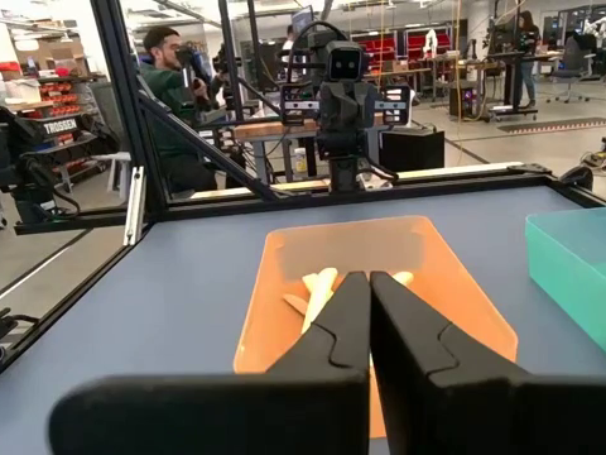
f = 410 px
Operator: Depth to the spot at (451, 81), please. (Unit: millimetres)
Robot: About 4973 mm.
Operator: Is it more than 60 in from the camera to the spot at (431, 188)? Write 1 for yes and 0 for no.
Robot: 0
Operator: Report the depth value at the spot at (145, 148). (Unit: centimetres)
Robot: 72.9 cm or so.
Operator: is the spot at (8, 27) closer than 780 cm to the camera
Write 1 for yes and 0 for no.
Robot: 1
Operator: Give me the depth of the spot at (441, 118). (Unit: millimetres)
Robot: The camera is 5053 mm from the spot at (441, 118).
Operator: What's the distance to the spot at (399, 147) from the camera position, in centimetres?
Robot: The camera is 259.5 cm from the spot at (399, 147).
